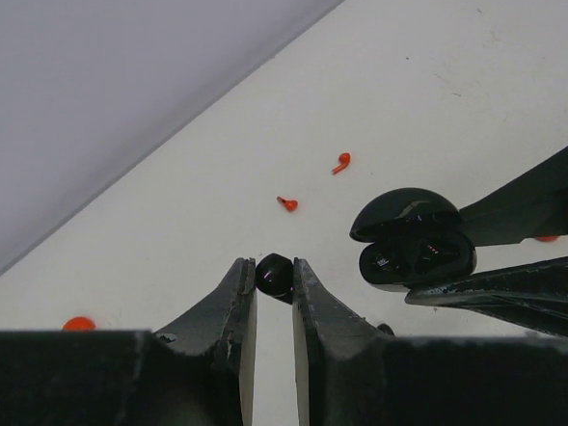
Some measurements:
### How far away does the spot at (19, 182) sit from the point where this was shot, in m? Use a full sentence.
From where the picture was taken, the spot at (19, 182) is about 0.564 meters away.

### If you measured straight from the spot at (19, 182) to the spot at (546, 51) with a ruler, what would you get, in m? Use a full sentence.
The vector from the spot at (19, 182) to the spot at (546, 51) has a length of 0.747 meters.

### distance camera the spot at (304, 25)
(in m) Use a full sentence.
The spot at (304, 25) lies at roughly 0.655 meters from the camera.

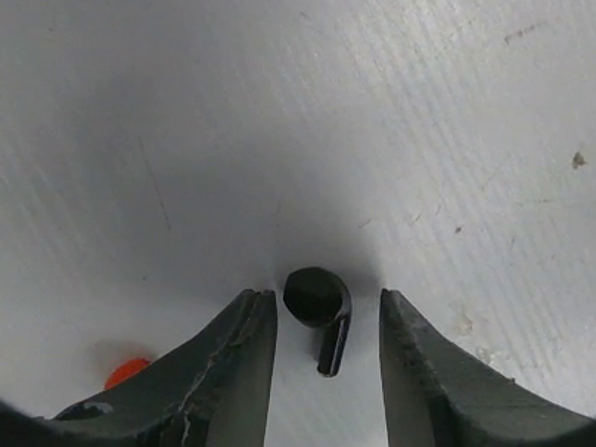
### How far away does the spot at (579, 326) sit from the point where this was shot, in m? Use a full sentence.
From where the picture was taken, the spot at (579, 326) is about 0.162 meters away.

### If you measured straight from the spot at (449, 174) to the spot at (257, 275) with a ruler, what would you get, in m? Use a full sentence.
The vector from the spot at (449, 174) to the spot at (257, 275) has a length of 0.056 meters.

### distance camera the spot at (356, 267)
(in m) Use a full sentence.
The spot at (356, 267) lies at roughly 0.152 meters from the camera.

